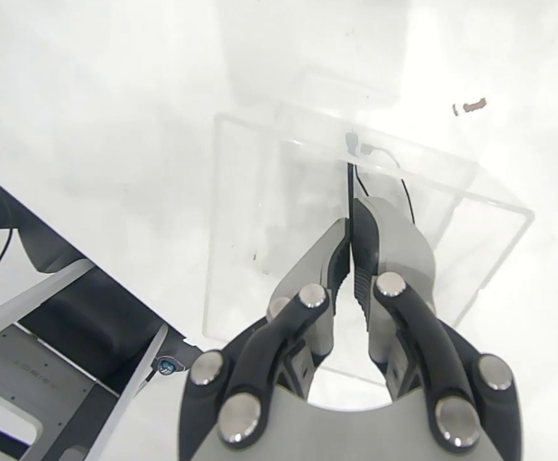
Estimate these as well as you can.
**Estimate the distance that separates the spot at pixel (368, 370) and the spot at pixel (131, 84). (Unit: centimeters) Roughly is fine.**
I'd say 20 cm.

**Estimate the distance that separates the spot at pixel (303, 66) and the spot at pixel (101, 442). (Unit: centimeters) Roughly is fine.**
I'd say 54 cm.

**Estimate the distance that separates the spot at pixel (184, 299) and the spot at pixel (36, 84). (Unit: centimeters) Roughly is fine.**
I'd say 12 cm.

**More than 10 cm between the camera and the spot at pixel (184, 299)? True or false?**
true

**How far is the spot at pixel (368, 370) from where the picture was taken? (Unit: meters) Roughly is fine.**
About 0.18 m.

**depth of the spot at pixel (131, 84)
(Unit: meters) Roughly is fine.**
Roughly 0.13 m from the viewpoint.

